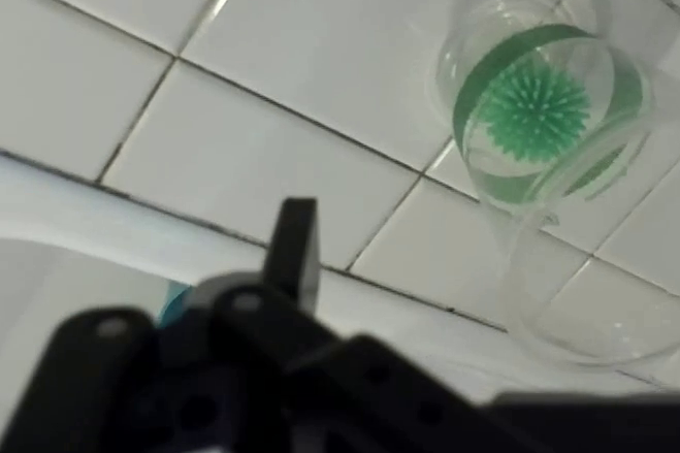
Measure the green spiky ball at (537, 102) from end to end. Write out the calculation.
Real size ≈ 3.9 cm
Endpoints: (511, 155), (555, 69)
Size in pixels = √((555 − 511)² + (155 − 69)²) = 97 px
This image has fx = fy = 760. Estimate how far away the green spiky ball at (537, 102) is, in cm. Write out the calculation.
Depth = focal length × real size / size in pixels = 760 × 3.9 / 97 = 30.6 cm
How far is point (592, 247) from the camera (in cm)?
36.4
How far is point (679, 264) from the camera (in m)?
0.390
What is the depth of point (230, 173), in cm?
28.2
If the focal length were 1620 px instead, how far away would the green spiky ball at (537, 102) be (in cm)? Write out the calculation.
Depth = focal length × real size / size in pixels = 1620 × 3.9 / 97 = 65.1 cm
